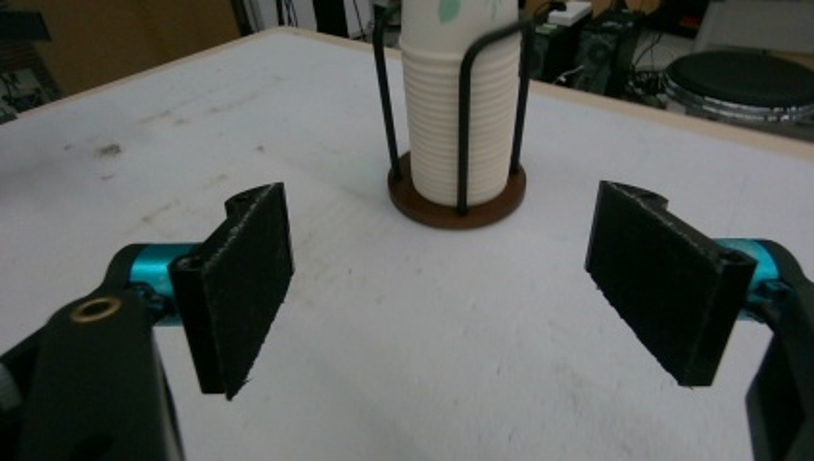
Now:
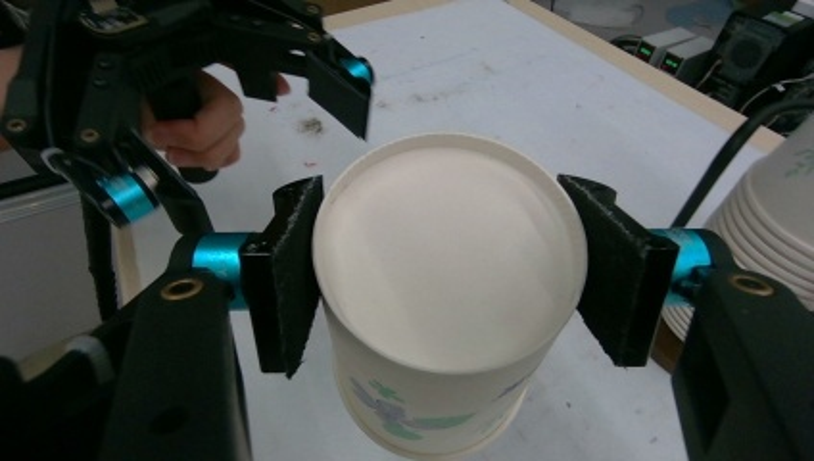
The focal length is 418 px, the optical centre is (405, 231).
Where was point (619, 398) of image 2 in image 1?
[392, 256]
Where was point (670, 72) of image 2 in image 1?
hidden
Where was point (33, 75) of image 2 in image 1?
out of view
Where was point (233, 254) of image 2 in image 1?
on the gripper
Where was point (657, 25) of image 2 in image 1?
hidden
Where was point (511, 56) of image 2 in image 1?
[298, 66]
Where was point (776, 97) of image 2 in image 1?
[565, 86]
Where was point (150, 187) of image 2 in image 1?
out of view
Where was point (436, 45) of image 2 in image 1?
[232, 72]
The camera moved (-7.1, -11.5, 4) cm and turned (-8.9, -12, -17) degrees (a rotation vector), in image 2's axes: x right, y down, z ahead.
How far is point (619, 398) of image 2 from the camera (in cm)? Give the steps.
Same point in image 1: (392, 256)
Lens distortion: small
Corrected for the turn = (392, 256) rotated by (8.9, 12, 17) degrees = (482, 200)
Disparity in y = 200 - 398 = -198 px
Pixels from centre = 200 - 231 = -31 px
Depth = (focal length * move down - pixels from centre * move ahead) / disparity = (418 * (-11.5) - (-31) * 4) / (-198) = (-4807 - (-124)) / (-198) = -4683 / (-198) = 23.7 cm
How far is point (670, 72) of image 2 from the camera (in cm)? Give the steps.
Same point in image 1: hidden, so can't triangulate
Estimated depth ≈ 155.3 cm
